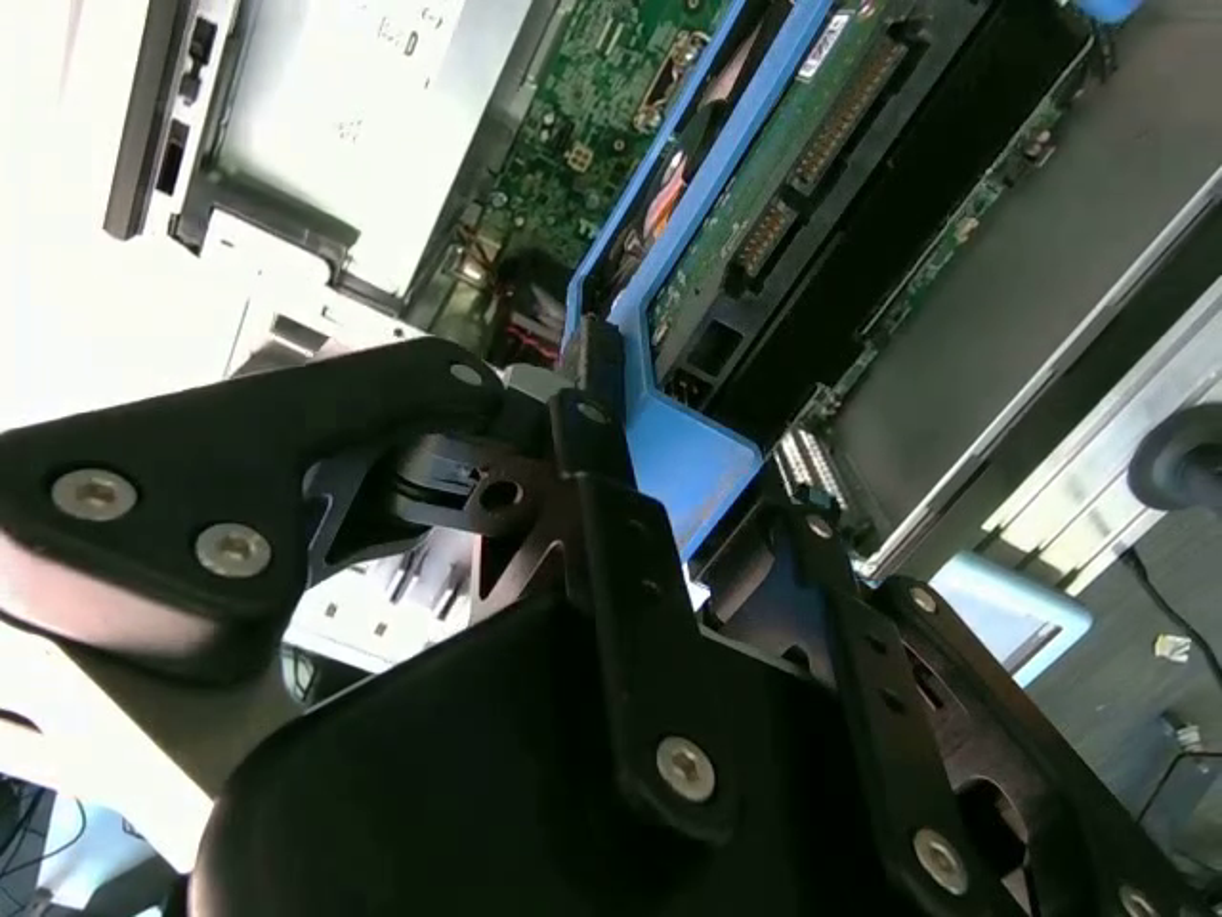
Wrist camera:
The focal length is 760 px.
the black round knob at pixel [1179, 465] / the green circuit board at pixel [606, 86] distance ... 45 centimeters
